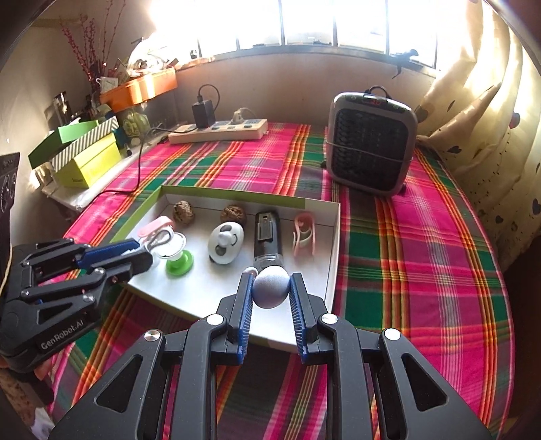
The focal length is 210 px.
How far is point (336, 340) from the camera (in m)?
0.065
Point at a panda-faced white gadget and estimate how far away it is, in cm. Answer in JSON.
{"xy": [226, 243], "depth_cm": 20.0}
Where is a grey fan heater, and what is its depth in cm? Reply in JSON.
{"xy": [370, 142], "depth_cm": 21.9}
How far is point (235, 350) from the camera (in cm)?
6.6
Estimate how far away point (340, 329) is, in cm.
7.1
